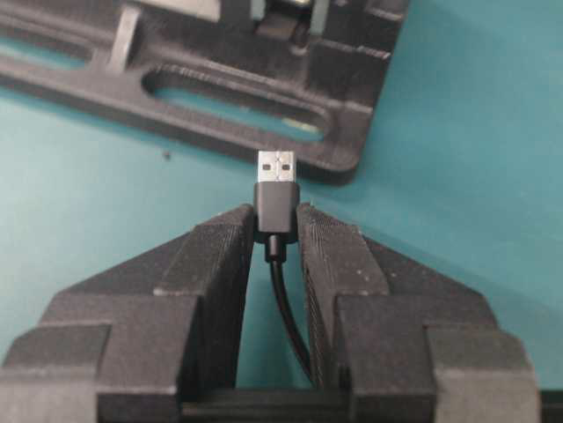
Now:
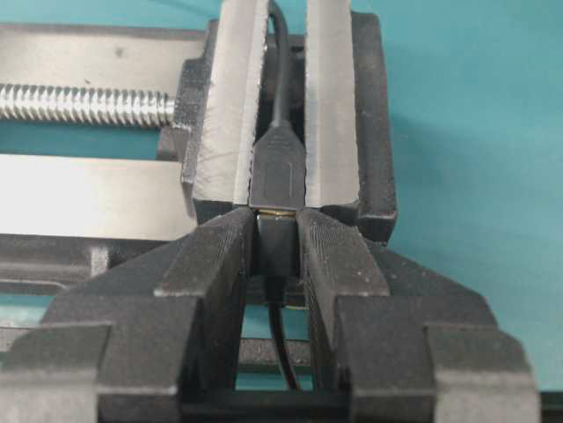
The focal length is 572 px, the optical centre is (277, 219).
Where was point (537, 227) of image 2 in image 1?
[543, 118]
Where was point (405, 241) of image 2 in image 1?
[411, 99]
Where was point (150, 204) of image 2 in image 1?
out of view
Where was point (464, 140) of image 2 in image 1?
[492, 38]
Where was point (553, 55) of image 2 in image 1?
out of view
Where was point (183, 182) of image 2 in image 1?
out of view
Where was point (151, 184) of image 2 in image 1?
out of view
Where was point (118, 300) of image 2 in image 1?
on the gripper
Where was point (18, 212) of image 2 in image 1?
out of view
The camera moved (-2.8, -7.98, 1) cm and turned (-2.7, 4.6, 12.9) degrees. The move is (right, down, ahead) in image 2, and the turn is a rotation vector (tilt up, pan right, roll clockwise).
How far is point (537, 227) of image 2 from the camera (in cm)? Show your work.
Same point in image 1: (543, 118)
Lens distortion: small
Without the rotation = (543, 118) rotated by (2.7, -4.6, -12.9) degrees = (461, 43)
Shift in y = 43 - 227 = -184 px
Pixels from centre = 43 - 219 = -176 px
Depth = (focal length * move down - pixels from centre * move ahead) / shift = (572 * (-7.98) - (-176) * 1) / (-184) = (-4564.56 - (-176)) / (-184) = -4388.56 / (-184) = 23.9 cm
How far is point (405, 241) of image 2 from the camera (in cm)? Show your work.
Same point in image 1: (411, 99)
Lens distortion: small
Without the rotation = (411, 99) rotated by (2.7, -4.6, -12.9) degrees = (332, 51)
Shift in y = 51 - 241 = -190 px
Pixels from centre = 51 - 219 = -168 px
Depth = (focal length * move down - pixels from centre * move ahead) / shift = (572 * (-7.98) - (-168) * 1) / (-190) = (-4564.56 - (-168)) / (-190) = -4396.56 / (-190) = 23.1 cm
